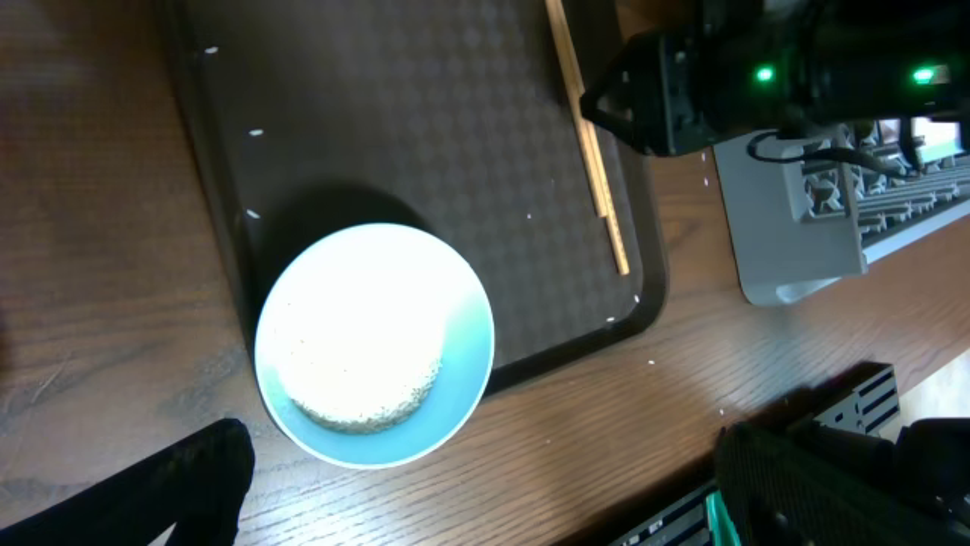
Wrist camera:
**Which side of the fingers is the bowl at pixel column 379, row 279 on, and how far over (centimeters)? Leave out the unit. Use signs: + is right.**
-6.0

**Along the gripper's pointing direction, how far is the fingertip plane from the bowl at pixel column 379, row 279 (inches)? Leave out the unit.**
6.8

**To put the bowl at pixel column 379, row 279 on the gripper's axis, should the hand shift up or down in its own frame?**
down

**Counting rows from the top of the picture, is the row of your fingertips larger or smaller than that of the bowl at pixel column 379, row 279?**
larger

